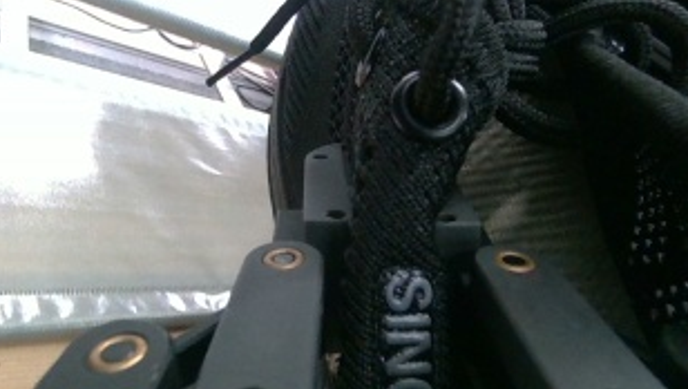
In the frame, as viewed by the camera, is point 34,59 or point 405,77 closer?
point 405,77

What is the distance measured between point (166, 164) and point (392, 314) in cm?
38.9

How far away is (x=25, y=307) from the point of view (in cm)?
26.4

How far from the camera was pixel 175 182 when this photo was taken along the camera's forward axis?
416mm

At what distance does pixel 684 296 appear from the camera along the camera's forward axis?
0.09 meters

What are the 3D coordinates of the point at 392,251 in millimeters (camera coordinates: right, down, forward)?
(8, 9, 80)

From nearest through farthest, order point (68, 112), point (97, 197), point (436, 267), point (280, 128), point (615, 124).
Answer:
point (436, 267), point (615, 124), point (280, 128), point (97, 197), point (68, 112)

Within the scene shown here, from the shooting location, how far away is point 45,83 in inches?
16.10

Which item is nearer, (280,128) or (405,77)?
(405,77)

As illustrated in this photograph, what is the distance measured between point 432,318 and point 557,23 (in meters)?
0.07

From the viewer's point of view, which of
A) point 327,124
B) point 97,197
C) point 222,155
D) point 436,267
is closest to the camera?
point 436,267

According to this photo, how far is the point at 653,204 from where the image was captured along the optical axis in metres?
0.10

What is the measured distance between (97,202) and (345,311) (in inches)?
12.75

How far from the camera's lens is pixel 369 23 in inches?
3.77

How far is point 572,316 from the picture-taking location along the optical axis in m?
0.07

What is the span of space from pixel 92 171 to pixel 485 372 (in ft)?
1.21

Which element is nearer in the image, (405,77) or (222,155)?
(405,77)

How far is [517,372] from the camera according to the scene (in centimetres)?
6.2

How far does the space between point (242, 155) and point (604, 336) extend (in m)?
0.47

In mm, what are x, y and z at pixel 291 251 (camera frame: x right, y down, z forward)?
(-9, 10, 82)

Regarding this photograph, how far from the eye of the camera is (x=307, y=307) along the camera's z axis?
67 mm

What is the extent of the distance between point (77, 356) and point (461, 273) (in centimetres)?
5.9

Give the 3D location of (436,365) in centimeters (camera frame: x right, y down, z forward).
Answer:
(1.4, 2.6, 7.5)
